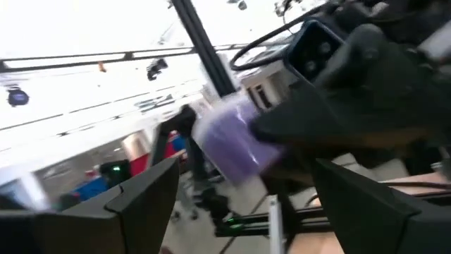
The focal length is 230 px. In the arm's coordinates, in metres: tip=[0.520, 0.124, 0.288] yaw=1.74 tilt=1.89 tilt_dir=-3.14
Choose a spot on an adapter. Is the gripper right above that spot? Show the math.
Adapter: at (227, 147)
Spot straight below the gripper: (247, 167)
Offset right in the picture ≈ -0.004 m
Offset up in the picture ≈ 0.007 m
Picture right, in the arm's axes = (cos(yaw), sin(yaw)) = (cos(1.74), sin(1.74)) = (-0.168, 0.986)
Picture up, in the arm's axes = (-sin(yaw), cos(yaw)) = (-0.986, -0.168)
Move = offset right · picture right + offset up · picture up = -0.004 · (-0.168, 0.986) + 0.007 · (-0.986, -0.168) = (-0.006, -0.005) m
Target = tip + move = (0.520, 0.124) + (-0.006, -0.005) = (0.514, 0.119) m
Length of the move = √((-0.006)² + (-0.005)²) = 0.008 m
Lined up (within 0.02 m)? 0.008 < 0.02, so yes
